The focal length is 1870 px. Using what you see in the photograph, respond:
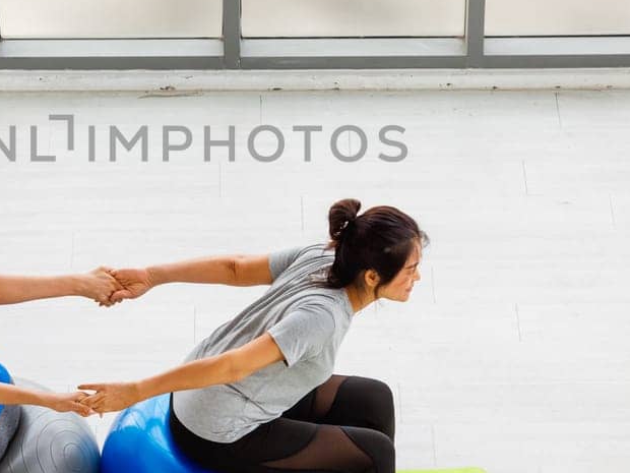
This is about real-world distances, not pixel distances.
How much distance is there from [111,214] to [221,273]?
1727 mm

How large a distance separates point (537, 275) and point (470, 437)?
814 millimetres

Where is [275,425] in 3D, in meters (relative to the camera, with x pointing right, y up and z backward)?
(-0.09, -0.41, -4.15)

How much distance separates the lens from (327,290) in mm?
3996

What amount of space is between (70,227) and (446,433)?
1.48 meters

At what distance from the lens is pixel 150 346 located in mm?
5265

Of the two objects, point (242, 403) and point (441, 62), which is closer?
point (242, 403)

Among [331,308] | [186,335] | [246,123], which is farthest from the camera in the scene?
[246,123]

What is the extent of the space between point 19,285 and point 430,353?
1.43 metres

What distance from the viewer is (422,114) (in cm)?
644

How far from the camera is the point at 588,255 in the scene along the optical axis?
5704 millimetres

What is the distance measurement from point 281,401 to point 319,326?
0.77ft

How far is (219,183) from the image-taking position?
6.04m

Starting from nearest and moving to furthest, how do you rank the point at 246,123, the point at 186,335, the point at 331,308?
the point at 331,308
the point at 186,335
the point at 246,123

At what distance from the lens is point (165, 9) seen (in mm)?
6563

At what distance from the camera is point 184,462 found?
4206 millimetres

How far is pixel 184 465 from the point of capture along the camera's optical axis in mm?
4202

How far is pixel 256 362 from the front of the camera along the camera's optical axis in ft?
12.9

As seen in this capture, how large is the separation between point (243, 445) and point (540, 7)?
2924 millimetres

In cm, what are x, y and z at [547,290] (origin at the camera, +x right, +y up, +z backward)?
(67, -16, -554)

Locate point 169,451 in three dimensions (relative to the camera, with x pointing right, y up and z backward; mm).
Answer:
(-328, -482, -4229)

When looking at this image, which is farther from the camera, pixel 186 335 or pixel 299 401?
pixel 186 335
